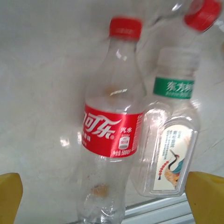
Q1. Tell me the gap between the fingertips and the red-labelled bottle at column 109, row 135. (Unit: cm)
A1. About 7.8 cm.

